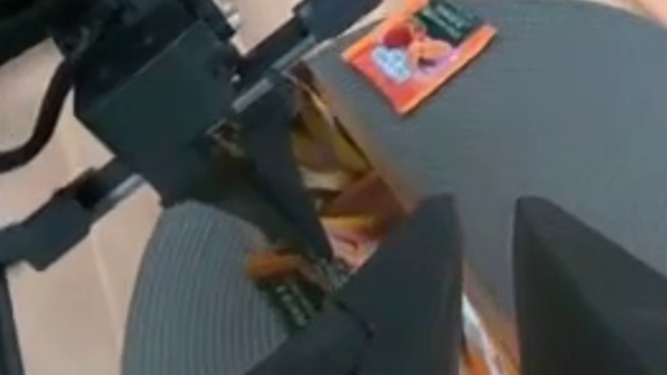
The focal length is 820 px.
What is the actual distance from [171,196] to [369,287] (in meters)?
0.276

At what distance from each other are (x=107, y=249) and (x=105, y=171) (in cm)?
16.5

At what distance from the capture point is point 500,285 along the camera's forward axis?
0.412 metres

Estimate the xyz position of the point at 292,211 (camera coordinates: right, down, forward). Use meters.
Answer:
(-0.017, 0.010, 0.367)

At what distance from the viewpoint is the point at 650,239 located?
0.393 metres

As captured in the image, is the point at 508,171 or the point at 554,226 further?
the point at 508,171

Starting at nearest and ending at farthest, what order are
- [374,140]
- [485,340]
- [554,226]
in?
1. [554,226]
2. [485,340]
3. [374,140]

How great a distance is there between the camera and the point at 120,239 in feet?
1.694

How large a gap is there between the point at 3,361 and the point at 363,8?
31.3 centimetres

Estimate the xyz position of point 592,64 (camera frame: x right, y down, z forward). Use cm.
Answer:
(14.7, -6.9, 44.9)

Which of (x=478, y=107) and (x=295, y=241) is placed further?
(x=478, y=107)

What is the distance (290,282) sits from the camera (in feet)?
1.429

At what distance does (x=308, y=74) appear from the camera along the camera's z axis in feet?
1.438

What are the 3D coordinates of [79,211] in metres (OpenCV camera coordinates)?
(-0.102, 0.009, 0.347)

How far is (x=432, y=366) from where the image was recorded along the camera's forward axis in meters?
0.064

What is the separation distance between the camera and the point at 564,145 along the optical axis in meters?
0.433

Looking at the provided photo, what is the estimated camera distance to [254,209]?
36.5 centimetres

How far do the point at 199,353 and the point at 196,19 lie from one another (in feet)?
0.734

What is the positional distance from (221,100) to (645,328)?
0.247 meters

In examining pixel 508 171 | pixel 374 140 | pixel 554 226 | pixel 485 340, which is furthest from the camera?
pixel 374 140

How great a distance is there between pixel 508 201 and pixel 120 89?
0.219 meters

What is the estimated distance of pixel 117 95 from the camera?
0.977 feet

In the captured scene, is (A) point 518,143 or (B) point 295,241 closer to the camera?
(B) point 295,241
